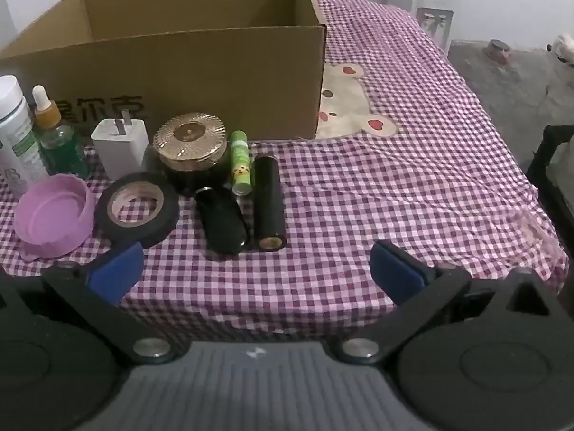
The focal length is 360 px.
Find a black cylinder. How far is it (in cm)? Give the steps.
Pixel: (269, 202)
Edge pixels: (253, 204), (284, 203)
Apparent span = sqrt((284 - 253)^2 + (204 - 203)^2) = 31 px
Real span ≈ 2.1 cm
Depth = focal length * real span / apparent span = 360 * 2.1 / 31 = 24.4 cm
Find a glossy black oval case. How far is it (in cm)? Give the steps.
Pixel: (223, 219)
Edge pixels: (202, 226), (242, 213)
Apparent span = sqrt((242 - 202)^2 + (226 - 213)^2) = 42 px
Real span ≈ 2.9 cm
Depth = focal length * real span / apparent span = 360 * 2.9 / 42 = 24.9 cm
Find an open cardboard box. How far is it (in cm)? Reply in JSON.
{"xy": [175, 60], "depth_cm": 25.3}
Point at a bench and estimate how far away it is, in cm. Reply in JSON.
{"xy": [393, 174], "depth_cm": 28.0}
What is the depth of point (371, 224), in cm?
24.1
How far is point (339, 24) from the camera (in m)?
0.576
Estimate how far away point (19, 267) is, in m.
0.214
